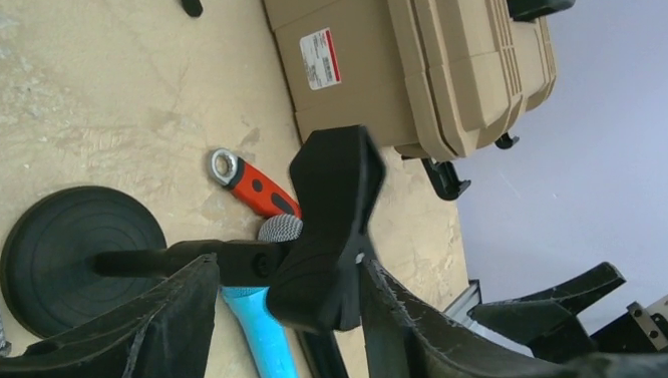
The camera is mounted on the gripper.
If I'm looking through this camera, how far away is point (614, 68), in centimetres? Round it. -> Roughly 75 cm from the viewpoint.
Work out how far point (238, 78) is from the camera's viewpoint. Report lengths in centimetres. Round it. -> Roughly 43 cm from the viewpoint.
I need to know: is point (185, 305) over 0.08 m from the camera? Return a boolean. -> true
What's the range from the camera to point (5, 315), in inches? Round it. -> 10 in, roughly.
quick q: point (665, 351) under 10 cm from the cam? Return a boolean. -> false
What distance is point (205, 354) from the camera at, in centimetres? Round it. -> 12 cm.
